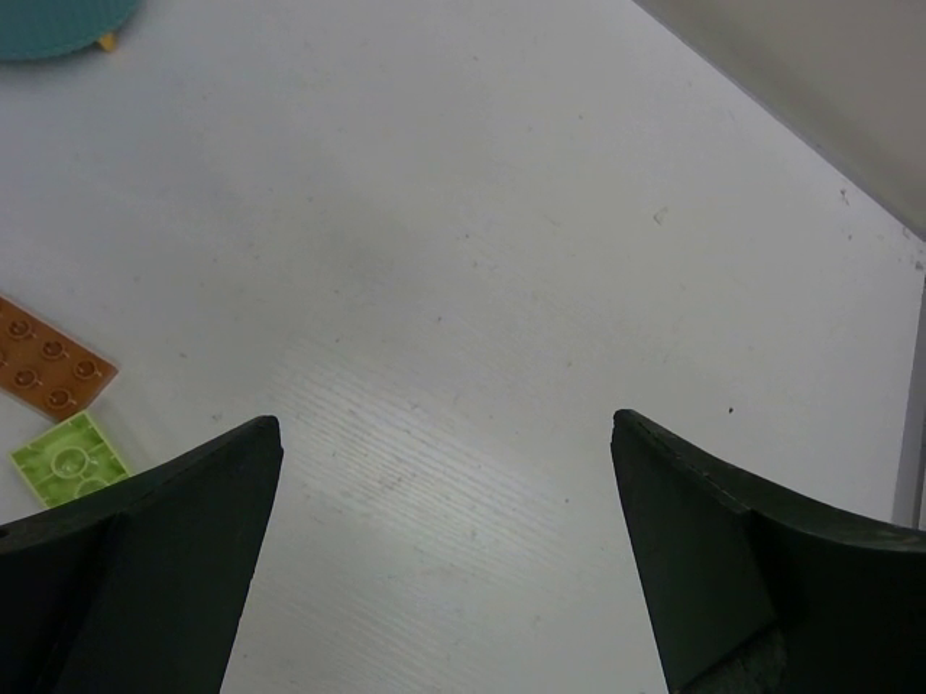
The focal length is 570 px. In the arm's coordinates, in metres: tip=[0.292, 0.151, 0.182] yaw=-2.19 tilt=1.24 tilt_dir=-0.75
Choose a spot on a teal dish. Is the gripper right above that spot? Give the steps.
Teal dish: pixel (39, 29)
Spot straight below the gripper: (347, 489)
Offset right in the picture ≈ -0.163 m
Offset up in the picture ≈ 0.203 m
Picture right, in the arm's axes = (cos(yaw), sin(yaw)) = (cos(-2.19), sin(-2.19)) = (-0.580, -0.814)
Picture up, in the arm's axes = (-sin(yaw), cos(yaw)) = (0.814, -0.580)
Move = offset right × picture right + offset up × picture up = -0.163 × (-0.580, -0.814) + 0.203 × (0.814, -0.580) = (0.260, 0.015) m
New position = tip + move = (0.292, 0.151) + (0.260, 0.015) = (0.552, 0.166) m
Length of the move = √(0.260² + 0.015²) = 0.260 m
Lined up (within 0.02 m)? 0.260 ≥ 0.02, so no
